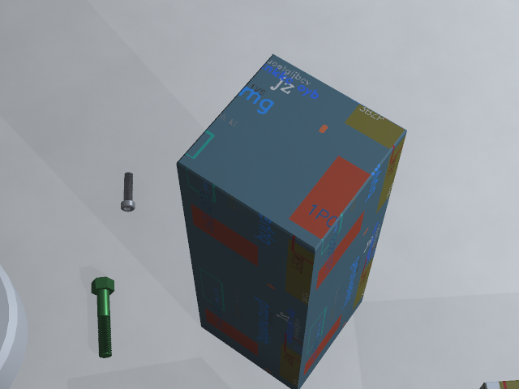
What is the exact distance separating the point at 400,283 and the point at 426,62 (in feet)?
0.580

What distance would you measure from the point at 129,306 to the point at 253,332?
0.101m

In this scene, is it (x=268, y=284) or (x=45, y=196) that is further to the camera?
(x=45, y=196)

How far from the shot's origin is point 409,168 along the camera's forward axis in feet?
2.020

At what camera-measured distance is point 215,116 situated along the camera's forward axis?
636mm

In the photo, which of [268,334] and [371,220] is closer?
[371,220]

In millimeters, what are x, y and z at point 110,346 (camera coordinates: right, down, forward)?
(-90, 92, 547)

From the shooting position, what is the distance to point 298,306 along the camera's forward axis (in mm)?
428

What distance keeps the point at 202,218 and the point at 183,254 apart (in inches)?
6.69

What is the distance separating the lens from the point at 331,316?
494mm

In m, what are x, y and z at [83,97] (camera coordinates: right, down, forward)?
(-0.125, -0.069, 0.643)

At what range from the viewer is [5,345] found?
0.519 meters

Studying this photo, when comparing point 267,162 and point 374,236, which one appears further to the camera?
point 374,236

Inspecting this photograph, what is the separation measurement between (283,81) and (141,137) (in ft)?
0.782

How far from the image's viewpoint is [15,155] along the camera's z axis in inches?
24.41

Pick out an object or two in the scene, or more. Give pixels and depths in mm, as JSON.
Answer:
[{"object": "bolt", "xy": [104, 313], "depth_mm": 554}]

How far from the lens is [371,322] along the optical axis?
1.843ft

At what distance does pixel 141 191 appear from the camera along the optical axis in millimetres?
606
